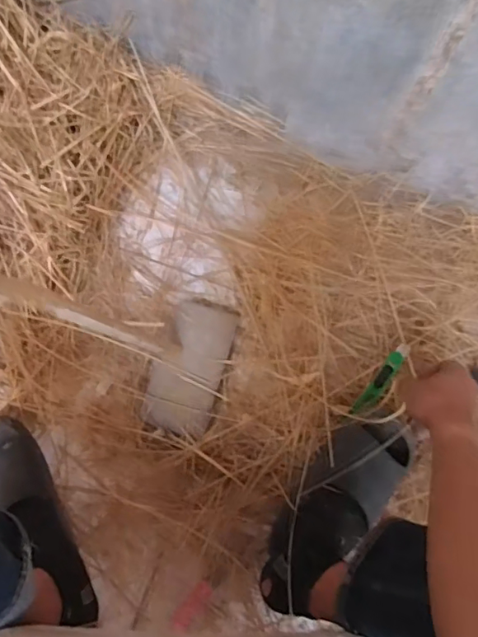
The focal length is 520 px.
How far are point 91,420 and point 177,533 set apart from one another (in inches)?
8.61

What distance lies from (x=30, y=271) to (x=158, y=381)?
0.932 ft

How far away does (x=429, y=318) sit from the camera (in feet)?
2.954

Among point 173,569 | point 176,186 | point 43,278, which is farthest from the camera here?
point 176,186

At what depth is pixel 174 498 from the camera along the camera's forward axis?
785 millimetres

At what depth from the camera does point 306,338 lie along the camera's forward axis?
0.875 metres

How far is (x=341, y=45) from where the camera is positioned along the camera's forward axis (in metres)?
0.770

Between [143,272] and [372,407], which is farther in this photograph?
[143,272]

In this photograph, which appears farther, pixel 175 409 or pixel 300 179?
pixel 300 179

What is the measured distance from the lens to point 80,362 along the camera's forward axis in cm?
83.9

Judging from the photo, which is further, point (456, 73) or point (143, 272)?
point (143, 272)

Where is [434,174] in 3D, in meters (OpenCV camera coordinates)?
(0.339, -0.252, 0.943)

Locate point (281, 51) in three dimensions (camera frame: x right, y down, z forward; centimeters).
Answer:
(6.2, -41.2, 81.8)

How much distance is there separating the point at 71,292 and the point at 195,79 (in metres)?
0.430

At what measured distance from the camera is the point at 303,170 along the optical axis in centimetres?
98.3

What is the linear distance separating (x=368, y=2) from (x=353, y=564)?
0.718m

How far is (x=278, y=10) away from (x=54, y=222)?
0.465 metres

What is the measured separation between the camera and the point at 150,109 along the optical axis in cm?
93.9

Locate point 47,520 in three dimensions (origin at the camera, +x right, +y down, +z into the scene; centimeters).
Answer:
(-27.6, 28.9, 72.4)

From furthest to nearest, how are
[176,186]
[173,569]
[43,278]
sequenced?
[176,186] → [43,278] → [173,569]

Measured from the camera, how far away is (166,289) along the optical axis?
91.5 cm

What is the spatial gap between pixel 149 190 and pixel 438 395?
0.647 meters

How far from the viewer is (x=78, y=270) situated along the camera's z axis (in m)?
0.882
